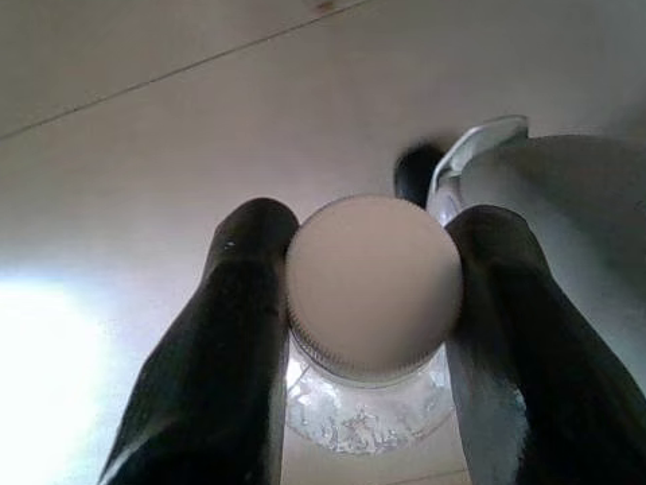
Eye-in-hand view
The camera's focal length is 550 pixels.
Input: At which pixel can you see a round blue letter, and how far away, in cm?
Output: There isn't a round blue letter in this view.
Input: Depth to the surface at [111, 350], please.
Output: around 77.8 centimetres
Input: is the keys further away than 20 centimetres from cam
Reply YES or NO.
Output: I don't see any keys in this image.
Input: So how far away from us is the capped bottle in this picture?
Output: around 8.5 centimetres
Input: closest to cam between the surface at [76, 237] and the surface at [392, 216]?
Output: the surface at [392, 216]
